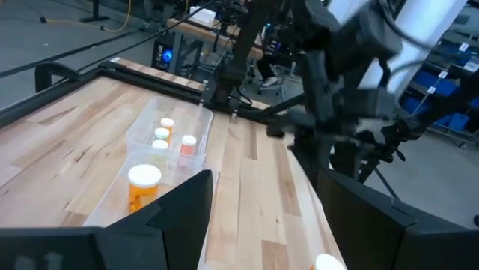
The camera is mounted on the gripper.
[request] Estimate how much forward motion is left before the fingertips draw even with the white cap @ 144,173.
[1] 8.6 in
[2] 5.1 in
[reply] [1] 8.6 in
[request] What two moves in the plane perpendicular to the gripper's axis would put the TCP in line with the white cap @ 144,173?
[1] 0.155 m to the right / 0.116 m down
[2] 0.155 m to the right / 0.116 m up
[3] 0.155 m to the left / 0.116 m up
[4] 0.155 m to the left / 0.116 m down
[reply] [4] 0.155 m to the left / 0.116 m down
